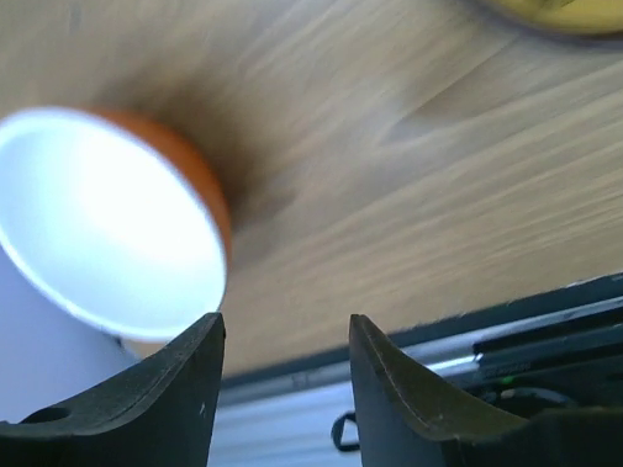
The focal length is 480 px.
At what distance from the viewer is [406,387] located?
0.085 metres

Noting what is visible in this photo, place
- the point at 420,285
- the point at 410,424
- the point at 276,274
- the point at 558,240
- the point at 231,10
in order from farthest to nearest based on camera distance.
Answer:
the point at 276,274, the point at 420,285, the point at 558,240, the point at 231,10, the point at 410,424

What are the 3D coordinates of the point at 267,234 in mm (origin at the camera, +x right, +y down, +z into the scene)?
(-24, 1, 259)

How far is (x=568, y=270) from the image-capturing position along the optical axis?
0.227 meters

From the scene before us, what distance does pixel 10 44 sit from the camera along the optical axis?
23.4cm

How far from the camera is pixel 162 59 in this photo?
21.9 centimetres

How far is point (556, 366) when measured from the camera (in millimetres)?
259

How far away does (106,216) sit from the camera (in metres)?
0.259

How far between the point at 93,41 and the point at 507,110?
183 mm

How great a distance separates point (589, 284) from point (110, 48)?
0.820ft

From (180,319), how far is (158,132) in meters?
0.090

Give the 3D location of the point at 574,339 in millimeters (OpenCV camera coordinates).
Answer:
(139, 56, 252)

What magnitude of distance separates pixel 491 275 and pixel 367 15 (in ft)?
0.441

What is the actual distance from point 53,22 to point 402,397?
0.755ft

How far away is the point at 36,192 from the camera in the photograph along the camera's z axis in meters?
0.228

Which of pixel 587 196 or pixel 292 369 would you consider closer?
pixel 587 196

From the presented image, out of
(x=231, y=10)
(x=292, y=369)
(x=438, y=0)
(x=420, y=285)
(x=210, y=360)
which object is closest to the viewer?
(x=210, y=360)

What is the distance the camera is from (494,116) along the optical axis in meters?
0.197

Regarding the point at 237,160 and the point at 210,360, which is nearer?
the point at 210,360

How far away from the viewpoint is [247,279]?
0.924 ft

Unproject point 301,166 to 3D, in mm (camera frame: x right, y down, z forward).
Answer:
(-5, -31, 231)

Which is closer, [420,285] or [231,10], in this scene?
[231,10]

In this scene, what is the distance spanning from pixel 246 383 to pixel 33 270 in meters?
0.174
